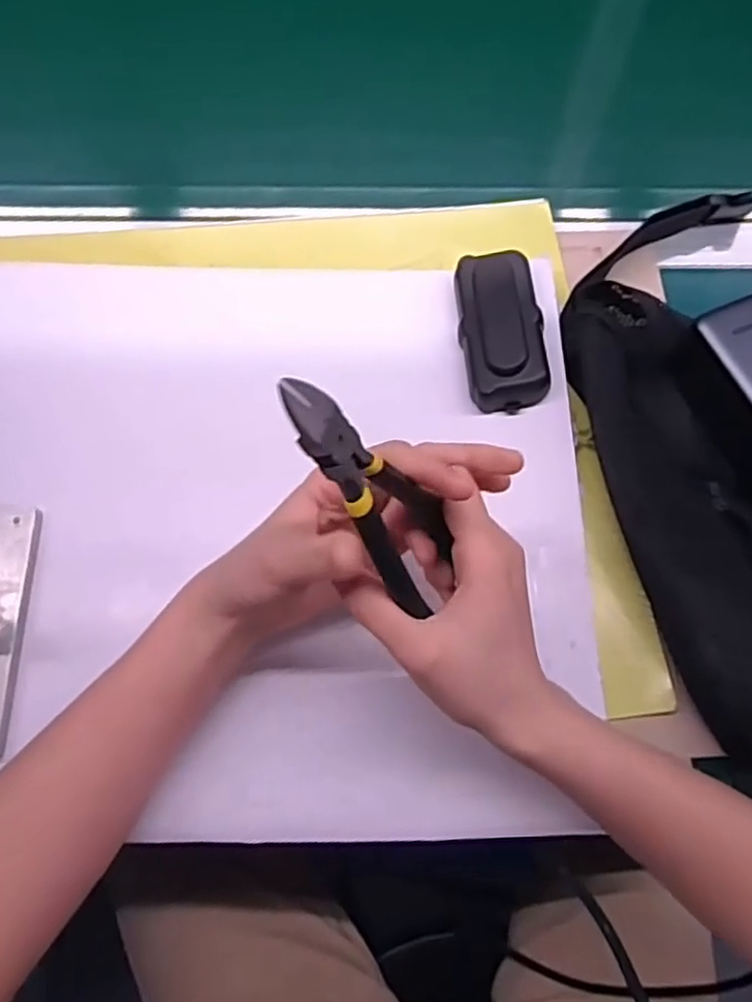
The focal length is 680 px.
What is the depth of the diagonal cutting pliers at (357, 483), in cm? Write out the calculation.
Edge pixels: (288, 377), (431, 616)
Real size parallel to the image plane ≈ 11.3 cm
Apparent size = √((431 - 288)² + (616 - 377)²) = 279 px
Depth = focal length × real size / apparent size = 680 × 11.3 / 279 = 27.5 cm
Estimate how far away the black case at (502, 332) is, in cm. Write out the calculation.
Edge pixels: (490, 253), (512, 413)
Real size parallel to the image plane ≈ 10.4 cm
Apparent size = √((512 - 490)² + (413 - 253)²) = 162 px
Depth = focal length × real size / apparent size = 680 × 10.4 / 162 = 43.7 cm
